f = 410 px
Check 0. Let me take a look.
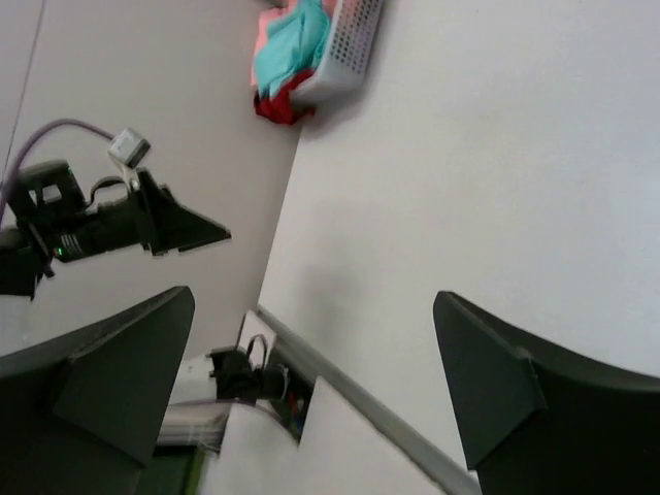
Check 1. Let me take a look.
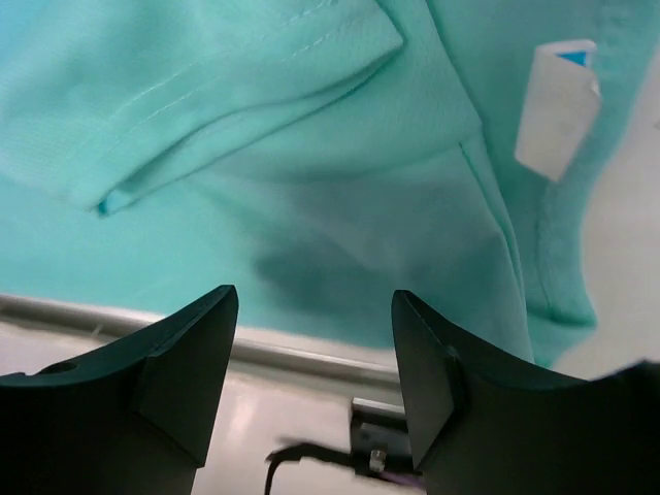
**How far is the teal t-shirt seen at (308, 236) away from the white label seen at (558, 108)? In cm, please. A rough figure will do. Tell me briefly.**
9 cm

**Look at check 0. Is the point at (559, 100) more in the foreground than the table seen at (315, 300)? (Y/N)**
Y

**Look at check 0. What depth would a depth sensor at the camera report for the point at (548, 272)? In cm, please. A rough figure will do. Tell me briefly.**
37 cm from the camera.

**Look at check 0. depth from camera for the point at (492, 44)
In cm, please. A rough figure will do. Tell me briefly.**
50 cm from the camera.

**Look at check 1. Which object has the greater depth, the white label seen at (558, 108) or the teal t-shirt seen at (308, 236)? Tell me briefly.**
The teal t-shirt is deeper.

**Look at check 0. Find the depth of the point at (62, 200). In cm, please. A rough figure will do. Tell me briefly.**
Around 47 cm.

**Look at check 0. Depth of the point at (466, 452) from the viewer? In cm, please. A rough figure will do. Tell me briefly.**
It's about 11 cm away.

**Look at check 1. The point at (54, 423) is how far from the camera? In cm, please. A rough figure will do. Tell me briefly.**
It's roughly 5 cm from the lens.

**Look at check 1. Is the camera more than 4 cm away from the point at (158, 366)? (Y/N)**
Y

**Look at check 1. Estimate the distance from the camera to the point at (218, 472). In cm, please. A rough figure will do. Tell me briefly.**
35 cm, roughly.

